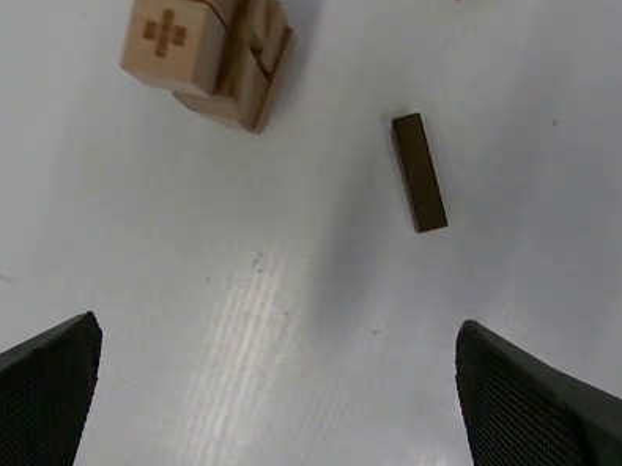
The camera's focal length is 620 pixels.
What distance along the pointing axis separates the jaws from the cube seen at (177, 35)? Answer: Still 12.8 centimetres.
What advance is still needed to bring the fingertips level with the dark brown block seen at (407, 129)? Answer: 16.6 centimetres along the approach axis.
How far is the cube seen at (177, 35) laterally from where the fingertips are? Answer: 4.1 centimetres to the left to line up with the cube seen at (177, 35).
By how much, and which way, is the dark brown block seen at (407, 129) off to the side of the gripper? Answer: Just about 5.8 centimetres to the right.
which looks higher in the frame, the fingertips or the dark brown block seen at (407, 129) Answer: The dark brown block seen at (407, 129) is higher in the frame.
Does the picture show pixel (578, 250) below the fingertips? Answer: No.
